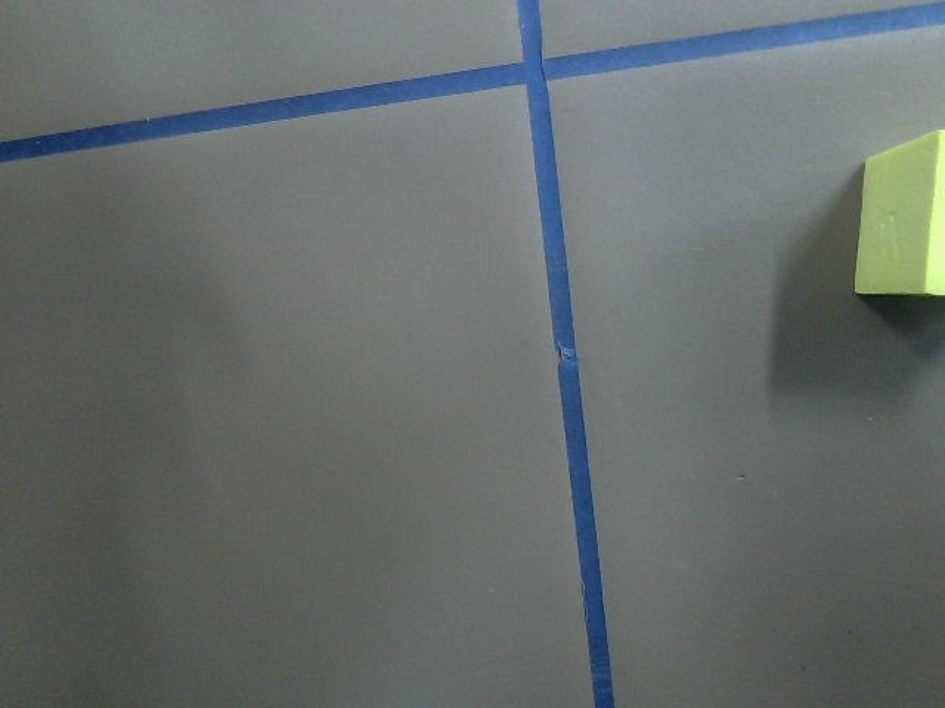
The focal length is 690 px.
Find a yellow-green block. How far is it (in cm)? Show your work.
Pixel: (901, 257)
Opposite edges: (899, 146), (899, 294)
Size in pixels = 294 - 146 = 148 px
Actual size ≈ 6.2 cm
Depth = focal length × actual size / size in pixels = 690 × 6.2 / 148 = 28.9 cm
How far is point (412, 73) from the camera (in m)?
0.322
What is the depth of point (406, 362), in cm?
33.7
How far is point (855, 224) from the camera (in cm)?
31.5
